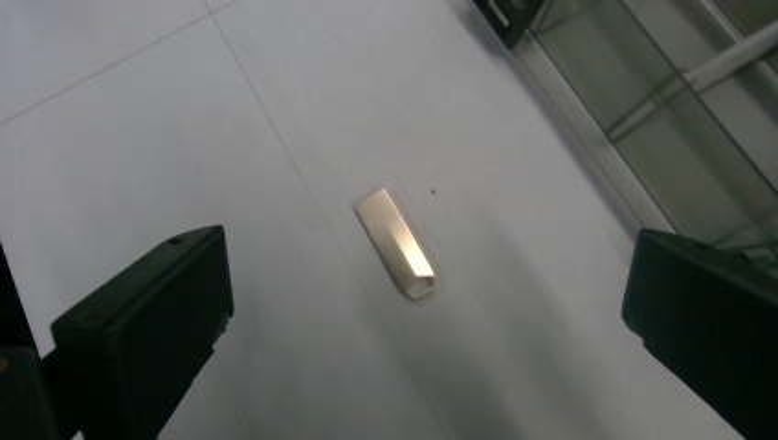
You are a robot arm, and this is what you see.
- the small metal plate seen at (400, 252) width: 0.5 inches
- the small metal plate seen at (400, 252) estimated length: 1.5 inches
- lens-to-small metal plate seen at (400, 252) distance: 5.3 inches
